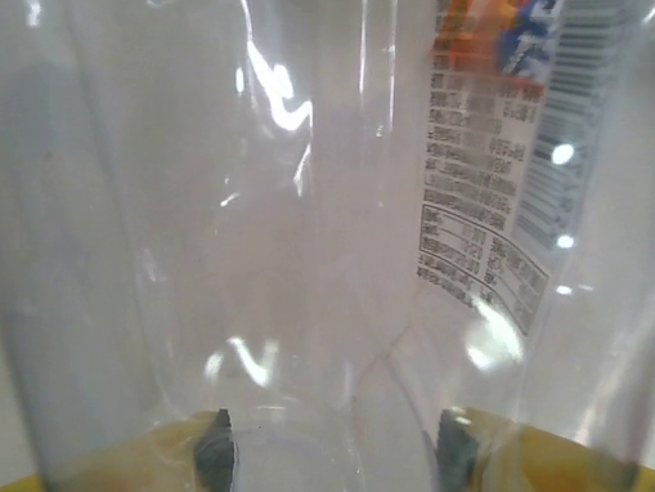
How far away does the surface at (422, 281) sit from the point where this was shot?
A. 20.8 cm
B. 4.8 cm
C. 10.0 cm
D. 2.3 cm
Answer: A
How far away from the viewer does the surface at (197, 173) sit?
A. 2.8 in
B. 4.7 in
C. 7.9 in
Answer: C
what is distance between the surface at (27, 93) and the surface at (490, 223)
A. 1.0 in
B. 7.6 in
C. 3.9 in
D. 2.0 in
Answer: B
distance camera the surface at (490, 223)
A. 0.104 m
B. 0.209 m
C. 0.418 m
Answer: B
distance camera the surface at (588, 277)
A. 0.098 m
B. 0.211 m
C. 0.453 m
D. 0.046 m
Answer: B
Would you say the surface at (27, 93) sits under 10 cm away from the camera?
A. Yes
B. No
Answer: B
